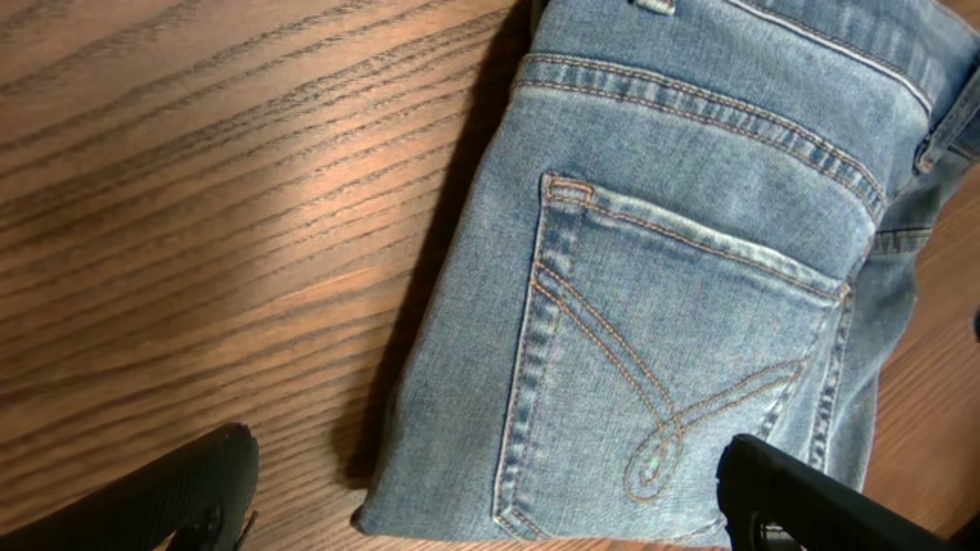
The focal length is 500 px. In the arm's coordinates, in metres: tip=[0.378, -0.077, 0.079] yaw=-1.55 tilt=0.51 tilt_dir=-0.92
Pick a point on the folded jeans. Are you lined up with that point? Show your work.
Folded jeans: at (674, 290)
Spot straight below the gripper: (383, 333)
Offset right in the picture ≈ 0.090 m
Offset up in the picture ≈ 0.017 m
Picture right, in the arm's axes = (cos(yaw), sin(yaw)) = (cos(-1.55), sin(-1.55)) = (0.021, -1.000)
Picture up, in the arm's axes = (-sin(yaw), cos(yaw)) = (1.000, 0.021)
Move = offset right × picture right + offset up × picture up = 0.090 × (0.021, -1.000) + 0.017 × (1.000, 0.021) = (0.019, -0.090) m
Goal = tip + move = (0.378, -0.077) + (0.019, -0.090) = (0.397, -0.167) m
Distance to move = √(0.019² + (-0.090)²) = 0.092 m
Lined up (within 0.02 m)? 0.092 ≥ 0.02, so no
